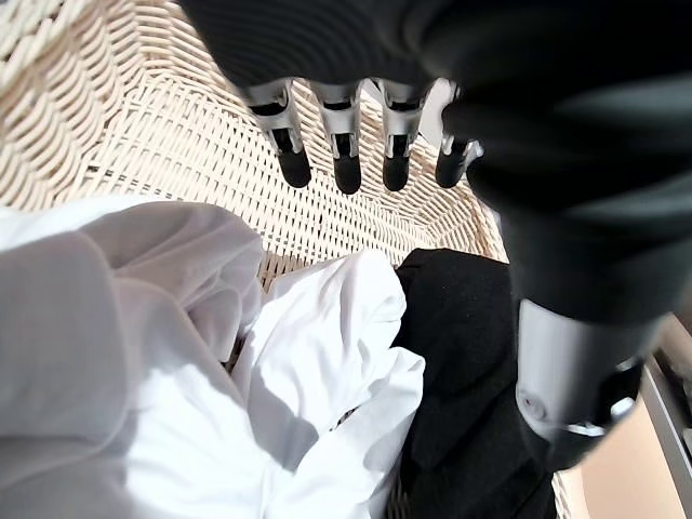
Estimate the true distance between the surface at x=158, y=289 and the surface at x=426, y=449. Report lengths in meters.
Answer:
~0.153 meters
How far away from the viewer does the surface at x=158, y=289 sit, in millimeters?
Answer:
~108 millimeters
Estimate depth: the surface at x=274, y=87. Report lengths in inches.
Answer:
~3.6 inches
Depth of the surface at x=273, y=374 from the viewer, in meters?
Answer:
~0.157 meters
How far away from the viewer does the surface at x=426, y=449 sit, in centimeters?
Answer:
~18.2 centimeters
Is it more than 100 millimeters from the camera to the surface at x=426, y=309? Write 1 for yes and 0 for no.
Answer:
1
